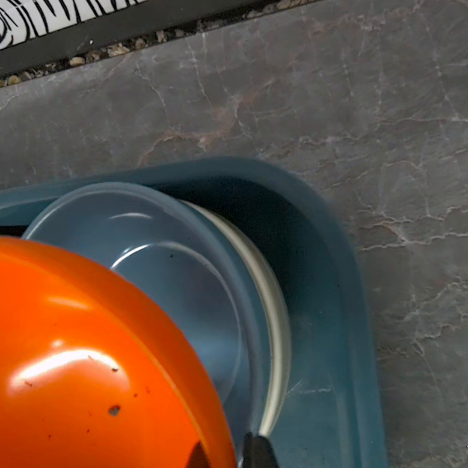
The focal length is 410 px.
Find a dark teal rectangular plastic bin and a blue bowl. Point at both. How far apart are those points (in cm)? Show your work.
Dark teal rectangular plastic bin: at (326, 438), depth: about 19.4 cm
Blue bowl: at (98, 215), depth: about 16.2 cm
Offset in the image plane: about 14.0 cm
Depth offset = 19.4 - 16.2 = 3.2 cm
Distance = sqrt(offset in the image plane^2 + depth offset^2) = sqrt(14.0^2 + 3.2^2) = 14.4 cm
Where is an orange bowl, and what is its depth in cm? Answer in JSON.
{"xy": [2, 405], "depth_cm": 12.5}
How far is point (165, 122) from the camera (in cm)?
24.7
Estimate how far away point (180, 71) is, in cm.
24.4
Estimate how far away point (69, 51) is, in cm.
30.9
